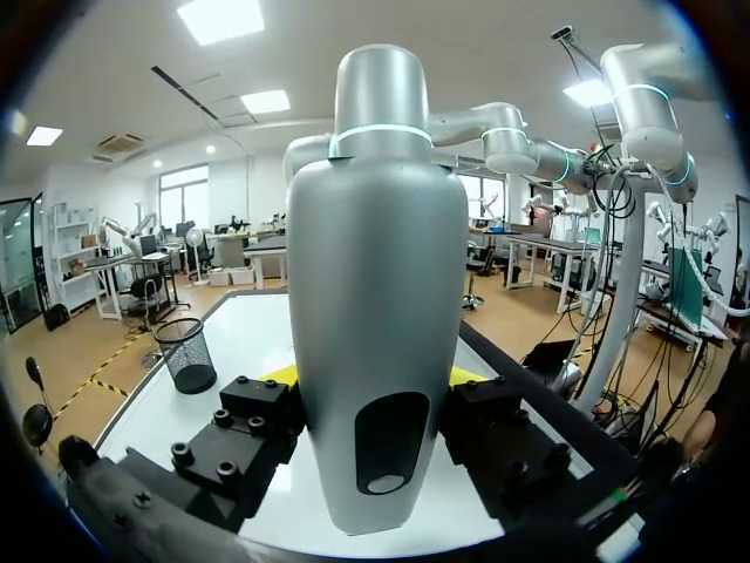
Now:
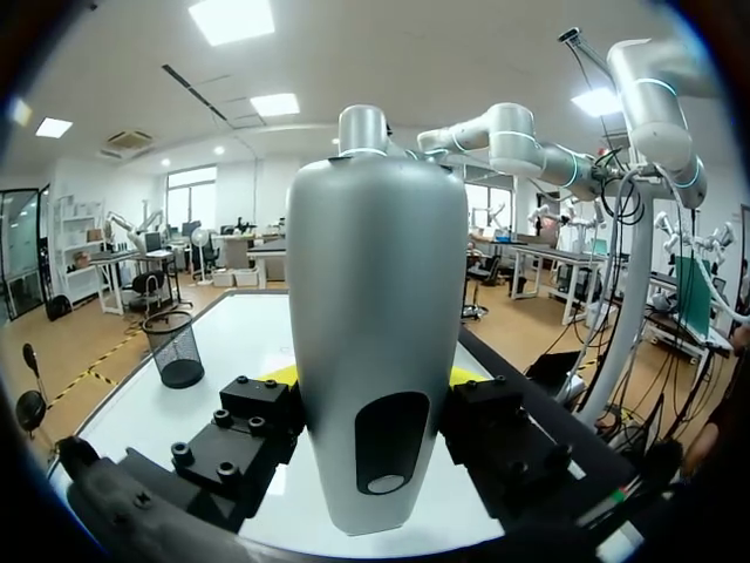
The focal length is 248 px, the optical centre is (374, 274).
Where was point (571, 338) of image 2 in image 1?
[566, 326]
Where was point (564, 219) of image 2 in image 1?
[557, 209]
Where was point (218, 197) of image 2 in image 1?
[211, 196]
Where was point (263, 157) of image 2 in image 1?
[254, 154]
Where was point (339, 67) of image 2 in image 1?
[329, 63]
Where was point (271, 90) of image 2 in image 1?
[261, 88]
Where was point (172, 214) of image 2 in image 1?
[166, 215]
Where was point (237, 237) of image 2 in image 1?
[231, 236]
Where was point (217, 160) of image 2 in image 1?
[208, 159]
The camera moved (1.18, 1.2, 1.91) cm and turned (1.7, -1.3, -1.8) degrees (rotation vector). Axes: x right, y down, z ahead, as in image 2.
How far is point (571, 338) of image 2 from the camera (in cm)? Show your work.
Same point in image 1: (566, 326)
Lens distortion: too large to triangulate
Depth by eye ≈ 183.9 cm
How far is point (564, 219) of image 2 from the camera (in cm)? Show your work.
Same point in image 1: (557, 209)
Lens distortion: too large to triangulate
Depth by eye ≈ 247.0 cm
